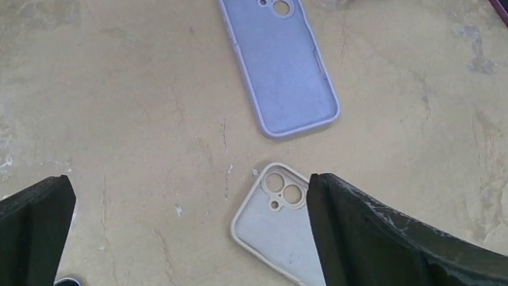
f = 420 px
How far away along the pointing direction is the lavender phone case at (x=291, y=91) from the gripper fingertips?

Roughly 185 mm.

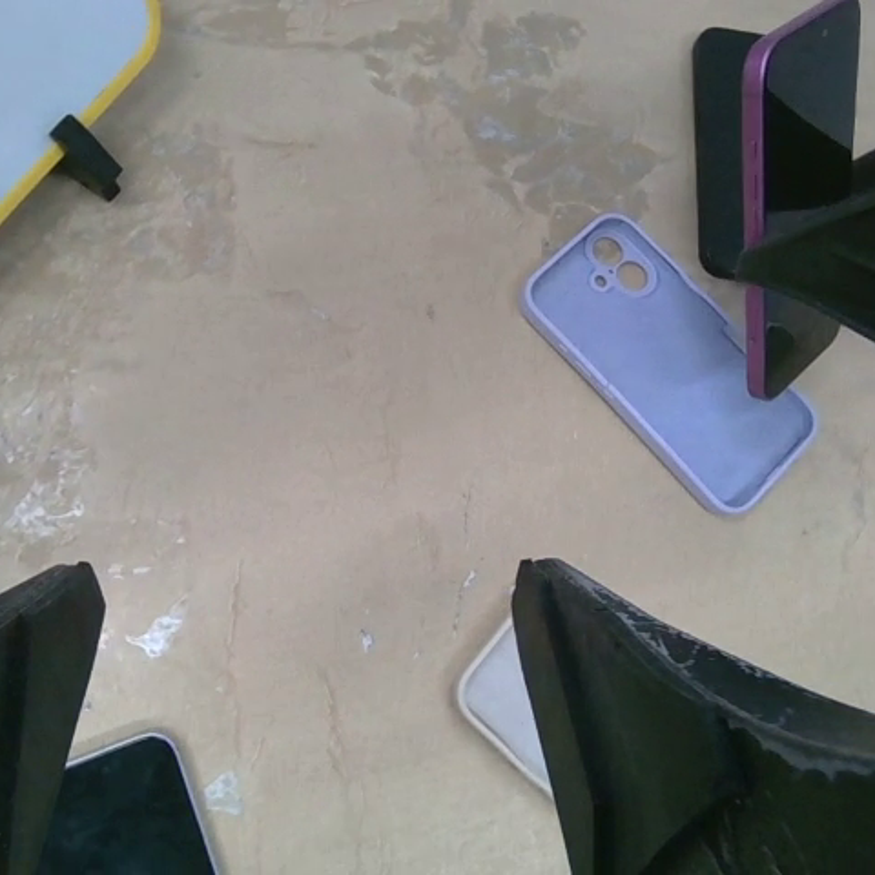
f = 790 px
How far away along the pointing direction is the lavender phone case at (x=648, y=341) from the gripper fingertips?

Roughly 218 mm.

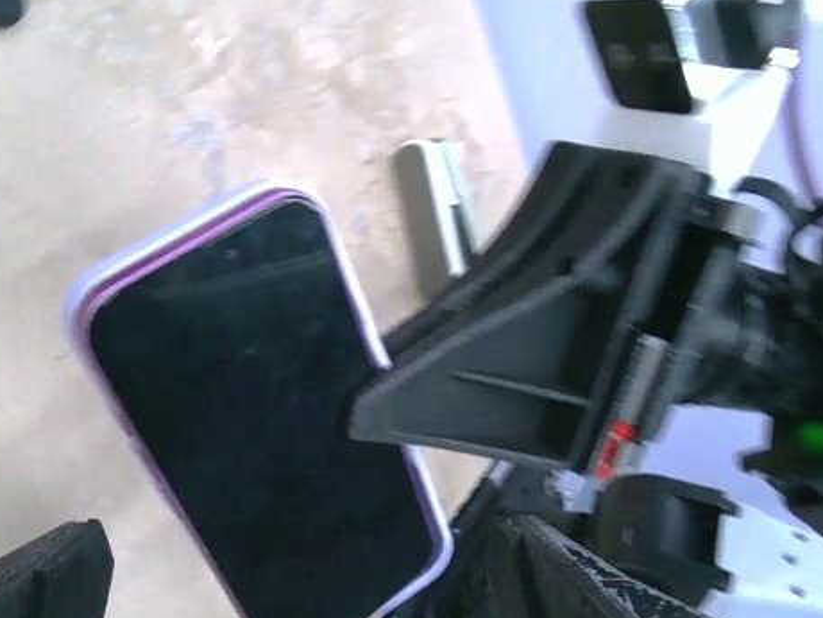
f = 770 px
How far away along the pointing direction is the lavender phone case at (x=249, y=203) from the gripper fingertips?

Roughly 82 mm.

